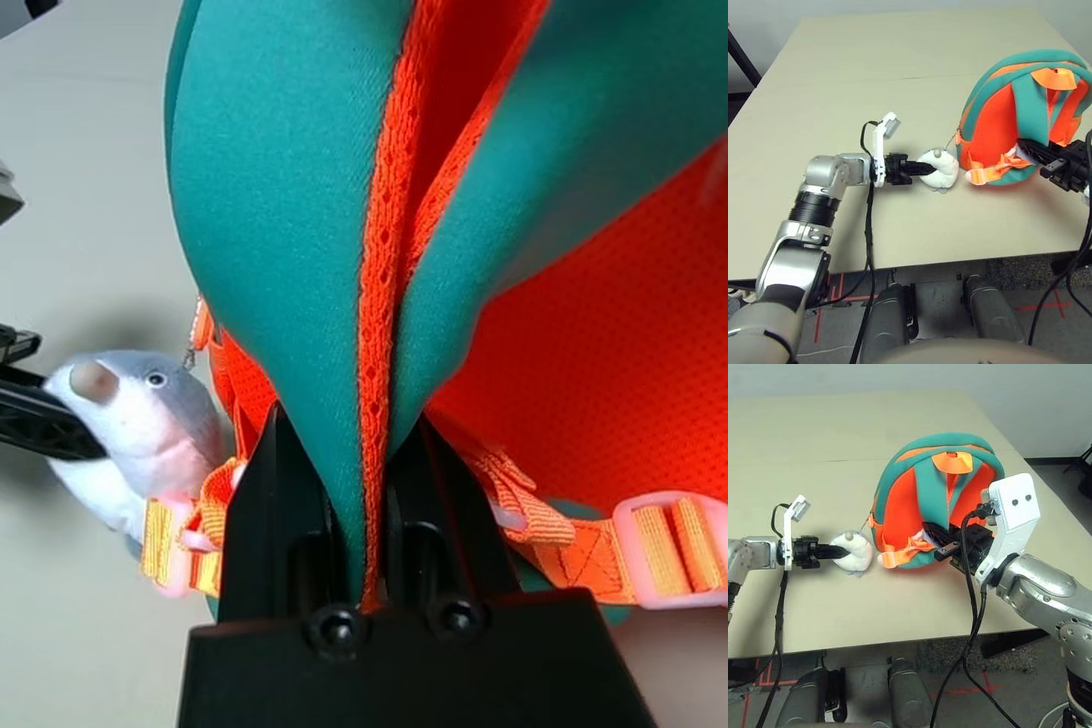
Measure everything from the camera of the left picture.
the surface at (356, 76) depth estimate (mm): 73
the teal strap located at (304, 199) depth from viewpoint (mm): 78
depth reading for the surface at (240, 609) (mm): 75
the surface at (365, 671) z-depth (mm): 62
